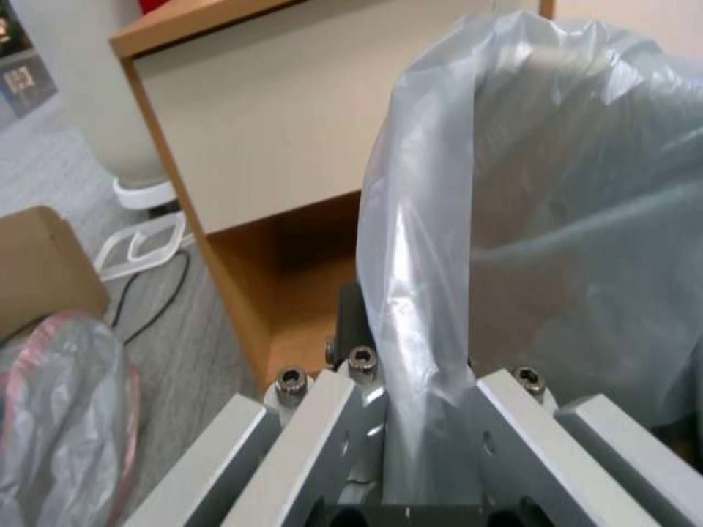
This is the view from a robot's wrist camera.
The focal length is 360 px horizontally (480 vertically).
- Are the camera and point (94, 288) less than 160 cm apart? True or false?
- true
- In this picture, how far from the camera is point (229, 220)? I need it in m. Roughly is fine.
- 0.40 m
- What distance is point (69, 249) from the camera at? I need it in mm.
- 800 mm
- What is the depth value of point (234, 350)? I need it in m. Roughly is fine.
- 0.69 m
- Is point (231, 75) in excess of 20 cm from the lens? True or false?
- true
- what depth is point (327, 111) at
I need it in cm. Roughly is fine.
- 35 cm
